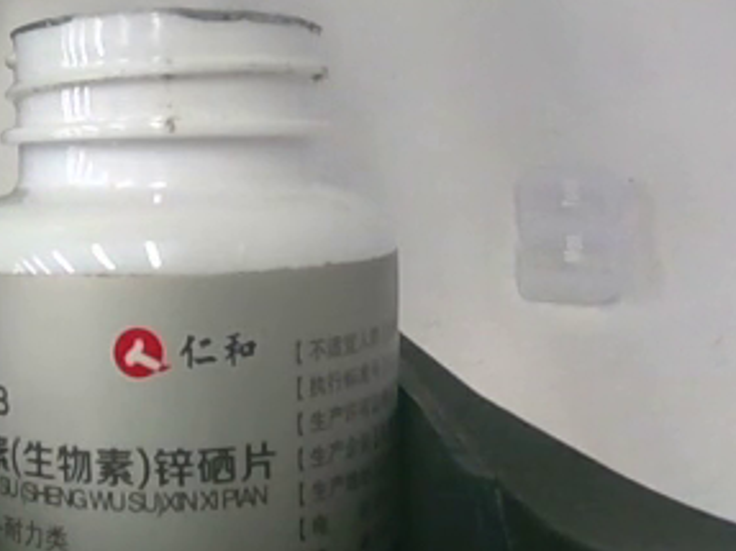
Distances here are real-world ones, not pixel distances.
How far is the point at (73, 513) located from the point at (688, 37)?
19.3 in

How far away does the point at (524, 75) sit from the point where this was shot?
20.0 in

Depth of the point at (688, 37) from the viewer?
20.6 in

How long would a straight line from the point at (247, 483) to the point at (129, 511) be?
0.4 in

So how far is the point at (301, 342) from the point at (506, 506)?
0.9 in

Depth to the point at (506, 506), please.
3.3 in

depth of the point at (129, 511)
3.5 in

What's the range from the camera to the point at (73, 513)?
3.6 in

